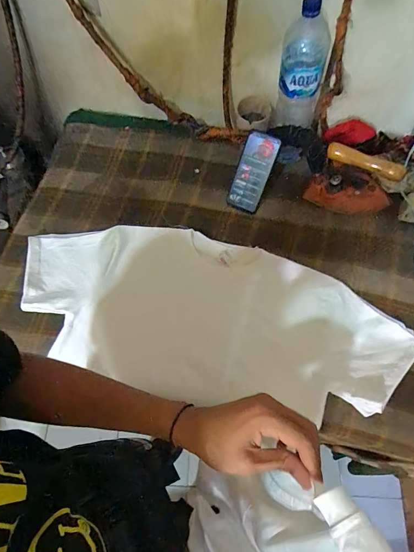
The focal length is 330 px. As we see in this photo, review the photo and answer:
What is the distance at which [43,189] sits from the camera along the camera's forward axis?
90.4 cm

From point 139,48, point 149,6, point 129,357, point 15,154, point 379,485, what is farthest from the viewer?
point 379,485

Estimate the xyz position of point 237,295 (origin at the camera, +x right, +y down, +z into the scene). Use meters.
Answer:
(0.068, 0.054, 0.723)

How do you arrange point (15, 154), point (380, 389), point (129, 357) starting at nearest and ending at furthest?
point (380, 389) → point (129, 357) → point (15, 154)

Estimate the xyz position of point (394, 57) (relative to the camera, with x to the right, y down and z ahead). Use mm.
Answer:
(358, -403, 700)

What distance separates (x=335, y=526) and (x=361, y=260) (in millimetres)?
652

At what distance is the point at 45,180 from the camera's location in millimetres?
911

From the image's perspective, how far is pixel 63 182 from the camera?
905 mm

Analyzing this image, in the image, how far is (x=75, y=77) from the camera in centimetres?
105.9

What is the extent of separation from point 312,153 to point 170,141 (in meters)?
0.358

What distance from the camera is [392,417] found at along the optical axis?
58.5 cm

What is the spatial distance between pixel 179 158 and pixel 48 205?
357 mm

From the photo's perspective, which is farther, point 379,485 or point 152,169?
point 379,485

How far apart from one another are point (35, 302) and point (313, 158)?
68.9 centimetres

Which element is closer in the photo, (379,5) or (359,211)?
(379,5)

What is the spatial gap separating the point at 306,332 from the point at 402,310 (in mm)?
224

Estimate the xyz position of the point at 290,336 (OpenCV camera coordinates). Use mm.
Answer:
(174, 134, 672)

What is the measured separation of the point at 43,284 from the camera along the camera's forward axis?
735 millimetres

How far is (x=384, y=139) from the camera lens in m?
0.824

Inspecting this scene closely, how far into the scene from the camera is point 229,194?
2.738 feet

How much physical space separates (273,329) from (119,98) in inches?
30.50

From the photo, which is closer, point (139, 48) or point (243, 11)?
point (243, 11)

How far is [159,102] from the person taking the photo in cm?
93.6
